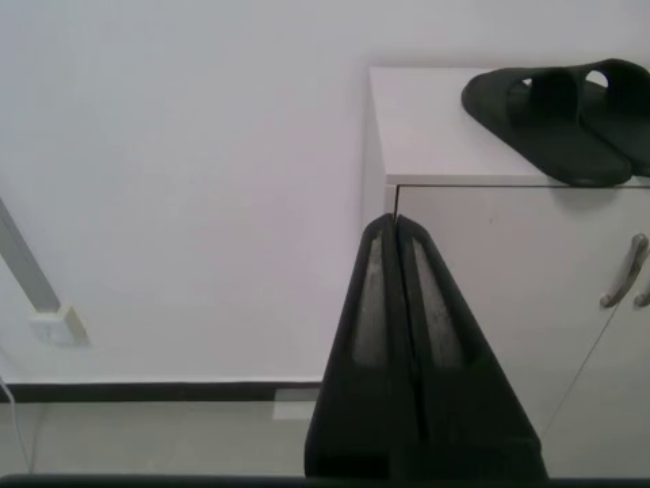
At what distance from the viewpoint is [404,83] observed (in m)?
0.47

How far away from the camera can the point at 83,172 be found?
0.61 meters

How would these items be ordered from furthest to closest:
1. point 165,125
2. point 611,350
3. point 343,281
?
point 343,281, point 165,125, point 611,350

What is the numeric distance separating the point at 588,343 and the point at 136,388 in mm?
813

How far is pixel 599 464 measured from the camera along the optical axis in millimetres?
625

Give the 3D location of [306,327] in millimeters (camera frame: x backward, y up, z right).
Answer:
(-794, -149, -33)

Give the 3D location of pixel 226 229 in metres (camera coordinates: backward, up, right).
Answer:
(-0.666, 0.021, -0.145)

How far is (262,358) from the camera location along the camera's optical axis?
85.1 cm

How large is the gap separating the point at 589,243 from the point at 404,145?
17.8 centimetres

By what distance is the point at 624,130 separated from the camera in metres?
0.34

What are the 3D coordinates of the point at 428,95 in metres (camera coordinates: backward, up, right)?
(-0.438, 0.149, 0.104)

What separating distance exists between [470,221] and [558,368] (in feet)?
0.81

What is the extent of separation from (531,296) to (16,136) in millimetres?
634

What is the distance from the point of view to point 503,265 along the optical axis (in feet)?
1.20

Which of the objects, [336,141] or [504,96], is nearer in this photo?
[504,96]

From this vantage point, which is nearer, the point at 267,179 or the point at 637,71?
the point at 637,71

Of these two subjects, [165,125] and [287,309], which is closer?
[165,125]

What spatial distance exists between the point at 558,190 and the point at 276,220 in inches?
16.32

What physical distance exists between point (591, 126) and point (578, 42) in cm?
23.1

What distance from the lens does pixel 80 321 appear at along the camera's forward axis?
789mm

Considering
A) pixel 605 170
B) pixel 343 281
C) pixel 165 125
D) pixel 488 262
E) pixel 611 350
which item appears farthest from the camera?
pixel 343 281

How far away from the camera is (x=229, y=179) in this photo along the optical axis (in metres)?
0.62

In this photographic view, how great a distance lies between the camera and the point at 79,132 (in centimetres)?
57.7
